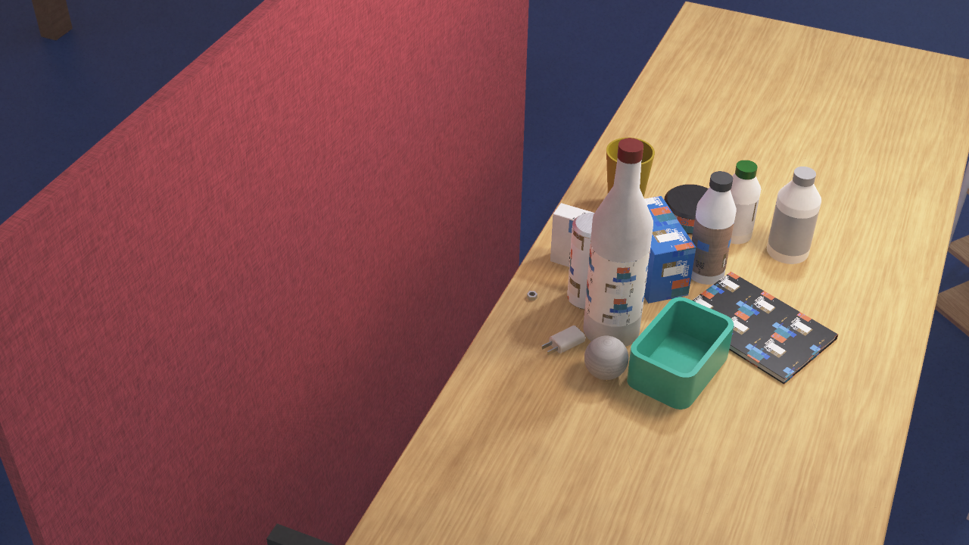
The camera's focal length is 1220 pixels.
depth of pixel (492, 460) around 4.8 feet
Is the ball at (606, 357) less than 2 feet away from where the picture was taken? nope
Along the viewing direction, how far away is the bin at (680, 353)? around 5.3 feet
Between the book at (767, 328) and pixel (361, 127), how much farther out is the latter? around 0.9 feet
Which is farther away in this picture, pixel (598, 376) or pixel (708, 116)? pixel (708, 116)
